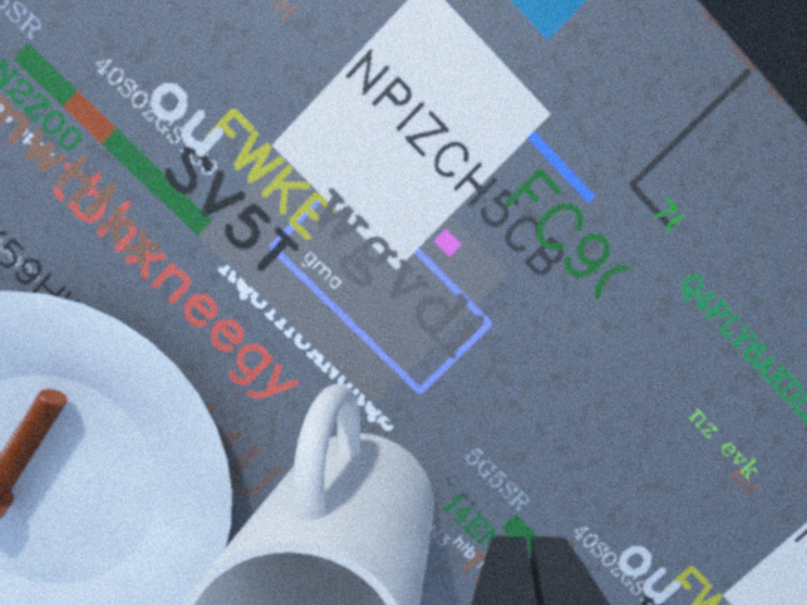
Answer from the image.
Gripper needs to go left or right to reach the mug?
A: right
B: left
B
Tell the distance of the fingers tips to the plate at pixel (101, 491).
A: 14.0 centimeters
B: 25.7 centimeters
B
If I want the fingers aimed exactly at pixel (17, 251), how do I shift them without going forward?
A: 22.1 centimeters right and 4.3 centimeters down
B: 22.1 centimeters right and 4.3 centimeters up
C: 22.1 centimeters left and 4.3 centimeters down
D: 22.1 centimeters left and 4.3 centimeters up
D
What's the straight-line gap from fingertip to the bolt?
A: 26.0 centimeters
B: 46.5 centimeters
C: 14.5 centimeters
A
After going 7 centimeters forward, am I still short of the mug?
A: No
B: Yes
B
